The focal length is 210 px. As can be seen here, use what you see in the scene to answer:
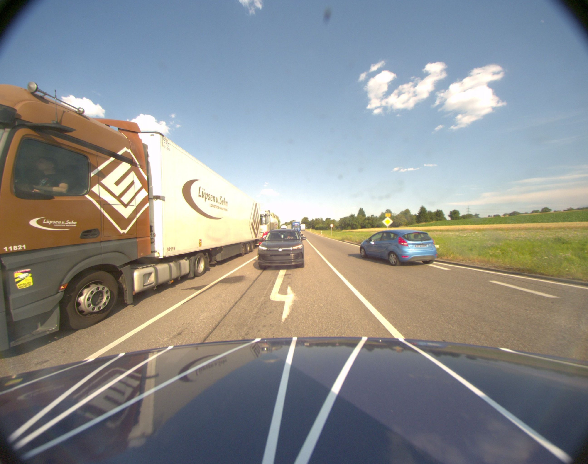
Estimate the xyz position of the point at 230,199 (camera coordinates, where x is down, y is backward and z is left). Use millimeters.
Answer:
(-1717, -10337, 3236)

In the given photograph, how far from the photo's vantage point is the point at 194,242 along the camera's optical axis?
263 inches

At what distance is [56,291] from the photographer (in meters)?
2.90

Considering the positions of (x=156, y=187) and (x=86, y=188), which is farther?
(x=156, y=187)

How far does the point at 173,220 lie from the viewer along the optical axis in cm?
557

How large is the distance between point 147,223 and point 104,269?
1.55 m

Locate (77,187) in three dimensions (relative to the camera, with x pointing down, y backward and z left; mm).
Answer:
(-745, -3302, 3477)

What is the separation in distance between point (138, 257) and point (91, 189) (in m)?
1.59

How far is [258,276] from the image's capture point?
759 centimetres

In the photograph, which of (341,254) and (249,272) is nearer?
(249,272)

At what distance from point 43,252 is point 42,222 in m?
0.41

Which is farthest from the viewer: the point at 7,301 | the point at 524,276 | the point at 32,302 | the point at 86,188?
the point at 524,276

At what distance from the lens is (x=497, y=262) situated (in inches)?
317

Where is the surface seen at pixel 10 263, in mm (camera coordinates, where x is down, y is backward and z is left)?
(352, -2483, 3424)

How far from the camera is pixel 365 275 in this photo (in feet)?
23.5

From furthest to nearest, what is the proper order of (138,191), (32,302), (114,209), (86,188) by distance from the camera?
1. (138,191)
2. (114,209)
3. (86,188)
4. (32,302)

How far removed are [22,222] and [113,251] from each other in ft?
4.28

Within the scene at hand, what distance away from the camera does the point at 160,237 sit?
16.6 ft

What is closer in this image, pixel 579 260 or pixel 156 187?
pixel 156 187

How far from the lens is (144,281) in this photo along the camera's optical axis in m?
4.55

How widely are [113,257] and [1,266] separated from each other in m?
1.40

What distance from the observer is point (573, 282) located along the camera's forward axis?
5.31 metres

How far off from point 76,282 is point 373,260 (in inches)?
369
